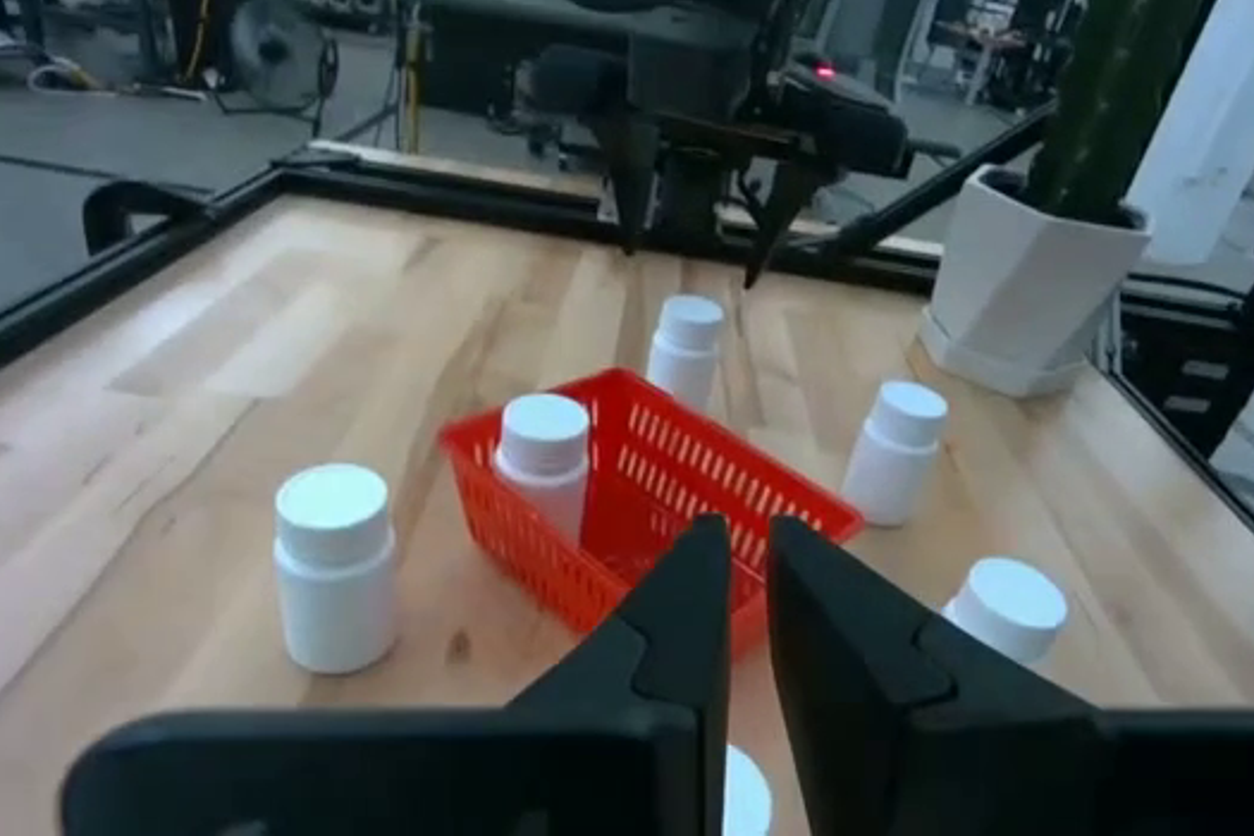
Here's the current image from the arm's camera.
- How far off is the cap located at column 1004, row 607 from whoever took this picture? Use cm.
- 27.2 cm.
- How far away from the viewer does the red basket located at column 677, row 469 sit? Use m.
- 0.385 m.
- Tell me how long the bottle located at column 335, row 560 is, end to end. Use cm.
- 7.7 cm.
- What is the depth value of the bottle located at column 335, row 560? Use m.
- 0.255 m.
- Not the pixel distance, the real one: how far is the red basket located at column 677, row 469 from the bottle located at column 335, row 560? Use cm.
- 17.3 cm.
